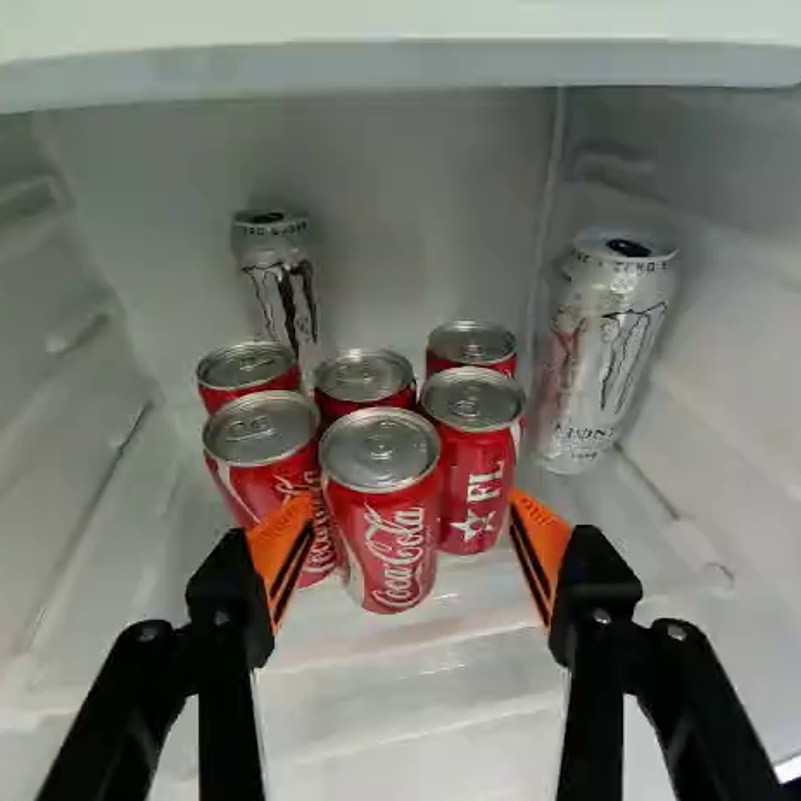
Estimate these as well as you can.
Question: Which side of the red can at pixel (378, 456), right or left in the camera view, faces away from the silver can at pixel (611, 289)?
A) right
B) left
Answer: B

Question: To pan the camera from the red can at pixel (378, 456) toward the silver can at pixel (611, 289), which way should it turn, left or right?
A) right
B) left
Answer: A

